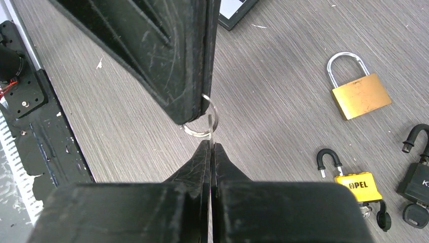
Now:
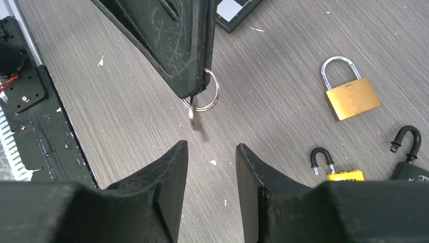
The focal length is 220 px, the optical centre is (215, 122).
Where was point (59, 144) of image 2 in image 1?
[60, 149]
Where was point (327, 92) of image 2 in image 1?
[333, 90]
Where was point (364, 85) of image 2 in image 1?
[373, 82]
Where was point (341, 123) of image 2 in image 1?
[349, 123]
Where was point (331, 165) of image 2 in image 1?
[339, 167]
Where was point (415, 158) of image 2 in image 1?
[428, 158]
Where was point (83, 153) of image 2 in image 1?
[83, 158]
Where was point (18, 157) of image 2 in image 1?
[20, 162]
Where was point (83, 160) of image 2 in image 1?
[84, 164]
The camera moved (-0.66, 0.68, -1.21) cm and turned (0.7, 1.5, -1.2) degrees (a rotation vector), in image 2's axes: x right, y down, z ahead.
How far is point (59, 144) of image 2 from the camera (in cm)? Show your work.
Match in image 1: (60, 149)
Lens distortion: small
Without the rotation = (60, 149) rotated by (-0.7, -1.5, 1.2) degrees = (50, 149)
Disparity in x = 50 - 59 = -9 px, too small to triangulate
Estimated depth ≈ 38.8 cm
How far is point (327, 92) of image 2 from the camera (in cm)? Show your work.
Match in image 1: (333, 90)
Lens distortion: small
Without the rotation = (333, 90) rotated by (-0.7, -1.5, 1.2) degrees = (326, 96)
Disparity in y = 96 - 92 = 4 px, too small to triangulate
Estimated depth ≈ 33.9 cm
